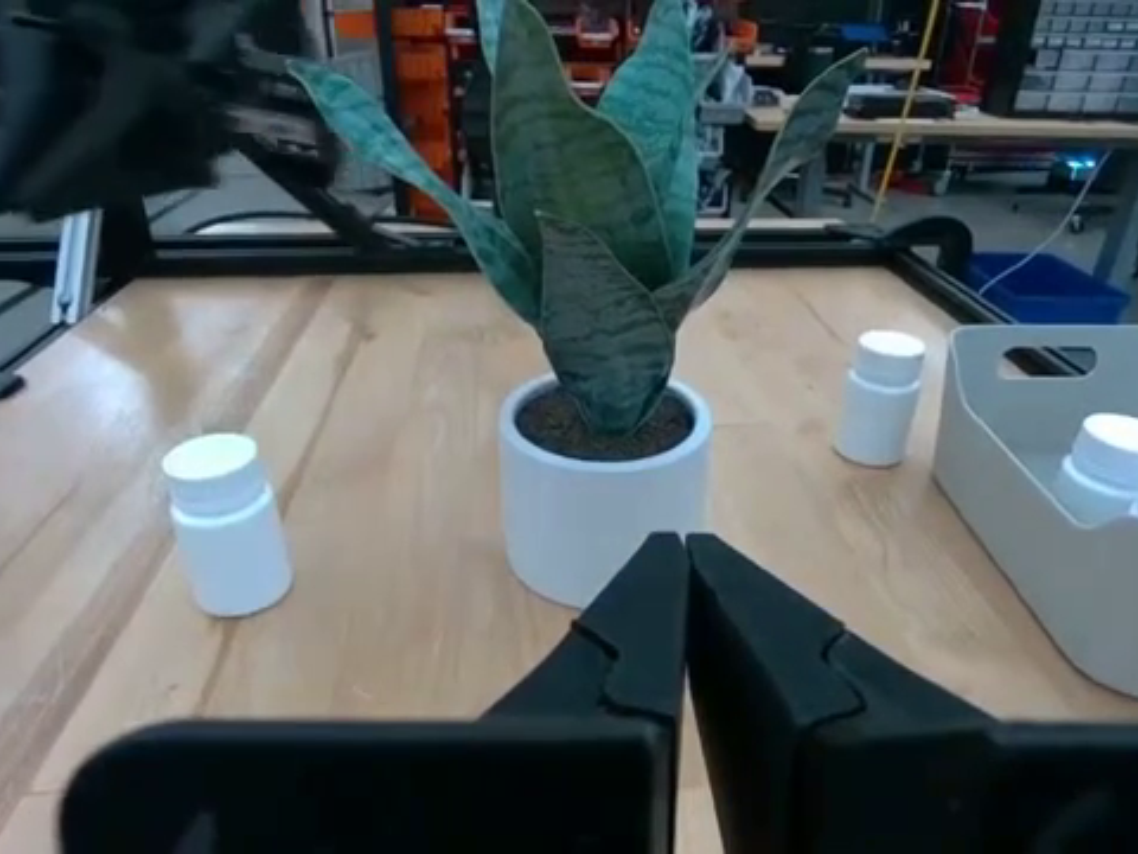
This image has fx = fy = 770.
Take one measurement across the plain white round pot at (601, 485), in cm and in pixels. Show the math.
True span ~ 9.0 cm
Opposite edges: (501, 491), (707, 491)
Span in pixels = 707 - 501 = 206 px
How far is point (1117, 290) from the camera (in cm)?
259.2
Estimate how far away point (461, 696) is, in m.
0.294
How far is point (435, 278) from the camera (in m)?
0.721
